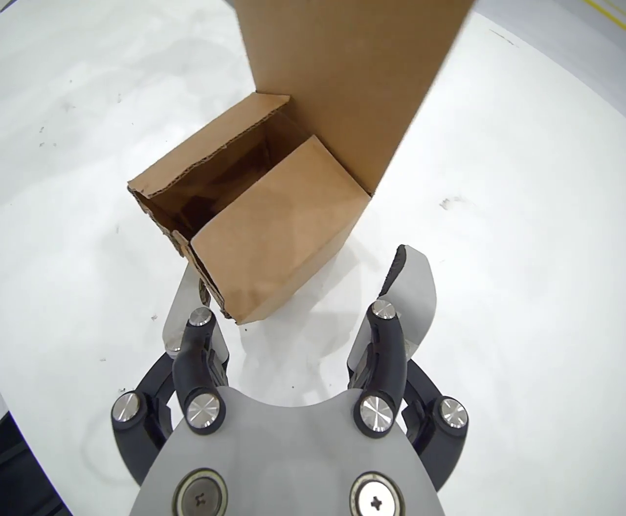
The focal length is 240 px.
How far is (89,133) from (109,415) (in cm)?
24.2

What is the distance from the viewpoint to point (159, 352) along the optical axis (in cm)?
16.1

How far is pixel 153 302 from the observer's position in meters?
0.170

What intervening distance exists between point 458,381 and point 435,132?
0.196m

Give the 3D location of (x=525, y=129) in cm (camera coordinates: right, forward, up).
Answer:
(20.1, 19.5, 11.2)

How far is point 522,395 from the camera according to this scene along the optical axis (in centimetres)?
14.5

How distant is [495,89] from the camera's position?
20.7 centimetres

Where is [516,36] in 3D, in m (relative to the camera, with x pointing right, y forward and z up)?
(0.243, 0.230, 0.247)

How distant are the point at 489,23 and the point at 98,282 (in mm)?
466

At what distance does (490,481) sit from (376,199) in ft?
0.676

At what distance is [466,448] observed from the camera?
14.0cm

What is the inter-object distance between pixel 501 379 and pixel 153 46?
0.433 meters

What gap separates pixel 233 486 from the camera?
4.6 centimetres

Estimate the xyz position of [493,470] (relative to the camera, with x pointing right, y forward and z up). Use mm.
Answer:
(123, 135, -142)

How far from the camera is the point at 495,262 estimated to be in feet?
0.550

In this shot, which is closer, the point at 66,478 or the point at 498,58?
the point at 66,478

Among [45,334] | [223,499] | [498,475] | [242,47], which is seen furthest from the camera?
[242,47]

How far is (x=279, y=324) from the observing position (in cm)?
16.3

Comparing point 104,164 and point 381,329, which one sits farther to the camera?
point 104,164

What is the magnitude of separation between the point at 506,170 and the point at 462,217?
65mm

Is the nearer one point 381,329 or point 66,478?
point 381,329

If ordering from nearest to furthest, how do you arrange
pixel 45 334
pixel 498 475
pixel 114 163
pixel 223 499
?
pixel 223 499 < pixel 498 475 < pixel 45 334 < pixel 114 163

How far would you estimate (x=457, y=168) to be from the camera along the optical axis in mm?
187
